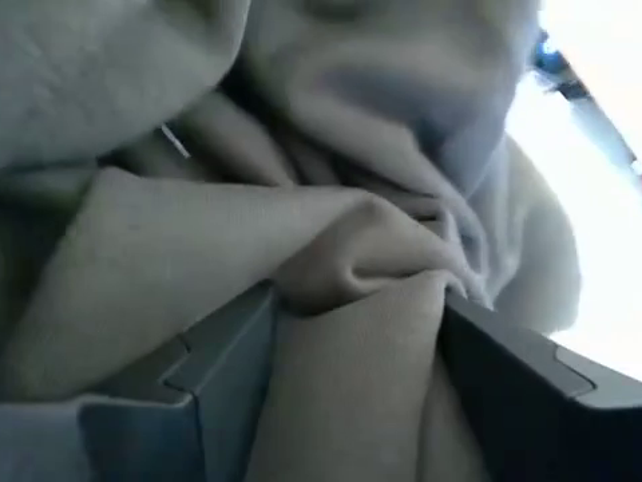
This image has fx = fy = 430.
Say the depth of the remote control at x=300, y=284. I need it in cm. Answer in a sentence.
I don't see a remote control.
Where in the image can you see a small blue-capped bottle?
I can't tell, because I don't see any small blue-capped bottle.
